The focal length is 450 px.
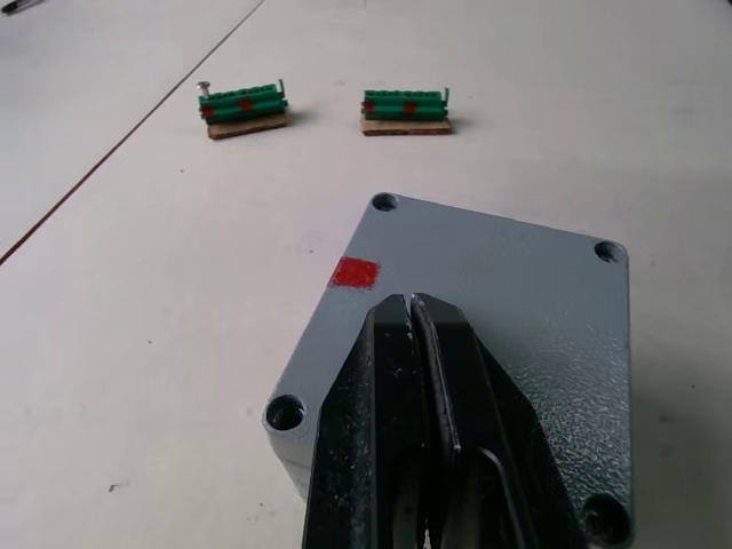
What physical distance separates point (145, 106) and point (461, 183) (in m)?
0.19

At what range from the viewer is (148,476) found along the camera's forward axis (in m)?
0.13

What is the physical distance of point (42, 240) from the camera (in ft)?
0.65

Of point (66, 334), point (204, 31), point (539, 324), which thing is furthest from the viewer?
point (204, 31)

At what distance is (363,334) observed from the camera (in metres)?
0.09

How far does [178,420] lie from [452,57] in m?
0.27

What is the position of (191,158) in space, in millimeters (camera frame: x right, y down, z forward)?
(-91, -60, 233)

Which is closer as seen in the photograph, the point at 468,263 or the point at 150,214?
the point at 468,263

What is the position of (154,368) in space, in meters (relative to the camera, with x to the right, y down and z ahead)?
(-0.074, 0.033, 0.155)

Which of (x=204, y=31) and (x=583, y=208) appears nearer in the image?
(x=583, y=208)

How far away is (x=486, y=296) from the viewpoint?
107 mm

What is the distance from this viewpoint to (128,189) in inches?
8.60

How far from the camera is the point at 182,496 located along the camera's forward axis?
0.13 m

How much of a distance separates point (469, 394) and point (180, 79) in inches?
11.56

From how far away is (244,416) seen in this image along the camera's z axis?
0.14 meters

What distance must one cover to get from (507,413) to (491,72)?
264 millimetres

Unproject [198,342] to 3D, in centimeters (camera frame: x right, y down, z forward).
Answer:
(-6.1, 2.5, 16.1)

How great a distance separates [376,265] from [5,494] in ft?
0.42

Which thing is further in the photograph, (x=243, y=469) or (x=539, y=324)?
(x=243, y=469)

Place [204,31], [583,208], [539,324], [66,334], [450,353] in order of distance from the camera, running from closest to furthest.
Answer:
[450,353], [539,324], [66,334], [583,208], [204,31]

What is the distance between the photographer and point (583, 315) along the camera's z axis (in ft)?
0.35

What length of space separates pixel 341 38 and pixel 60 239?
22.5 cm

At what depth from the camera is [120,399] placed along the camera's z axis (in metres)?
0.15
